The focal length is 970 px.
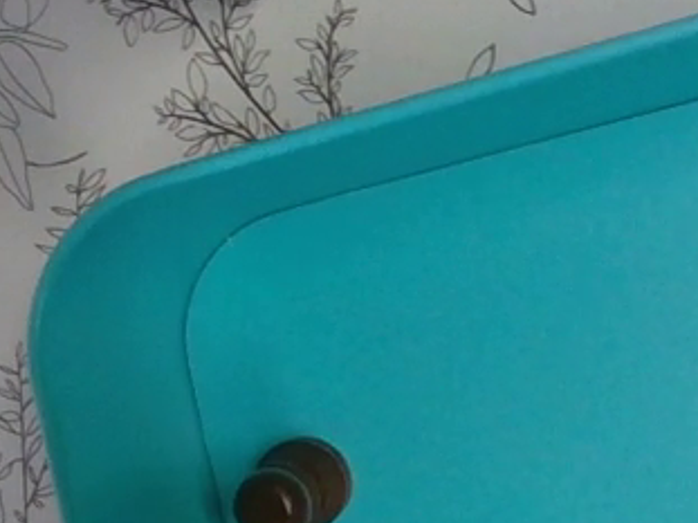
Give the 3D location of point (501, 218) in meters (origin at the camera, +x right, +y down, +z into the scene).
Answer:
(0.025, -0.007, 0.162)

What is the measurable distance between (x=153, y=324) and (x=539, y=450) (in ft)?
0.218

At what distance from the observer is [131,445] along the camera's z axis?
0.142 metres

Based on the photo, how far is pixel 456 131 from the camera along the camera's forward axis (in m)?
0.135

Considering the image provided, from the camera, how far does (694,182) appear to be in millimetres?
156

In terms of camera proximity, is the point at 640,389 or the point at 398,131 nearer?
the point at 398,131

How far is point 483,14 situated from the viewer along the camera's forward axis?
0.545ft

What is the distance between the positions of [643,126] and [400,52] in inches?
1.65

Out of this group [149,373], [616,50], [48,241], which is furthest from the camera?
[48,241]

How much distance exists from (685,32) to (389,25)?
0.067 meters

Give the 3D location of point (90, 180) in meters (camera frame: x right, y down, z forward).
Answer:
(-0.047, -0.014, 0.178)

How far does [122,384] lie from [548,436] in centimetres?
6.9

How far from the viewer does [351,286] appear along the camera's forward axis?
0.544 feet

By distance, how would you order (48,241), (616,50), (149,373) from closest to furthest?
(616,50)
(149,373)
(48,241)

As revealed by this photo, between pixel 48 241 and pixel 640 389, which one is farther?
pixel 48 241

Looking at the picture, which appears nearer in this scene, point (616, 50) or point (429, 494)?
point (616, 50)

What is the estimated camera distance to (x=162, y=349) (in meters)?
0.160

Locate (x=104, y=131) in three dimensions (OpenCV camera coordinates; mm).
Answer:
(-44, -23, 178)

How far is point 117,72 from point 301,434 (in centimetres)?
7.3

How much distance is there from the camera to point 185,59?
0.175 metres

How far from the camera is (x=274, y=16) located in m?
0.173

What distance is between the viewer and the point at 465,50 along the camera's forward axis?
166mm

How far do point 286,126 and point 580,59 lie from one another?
69 millimetres
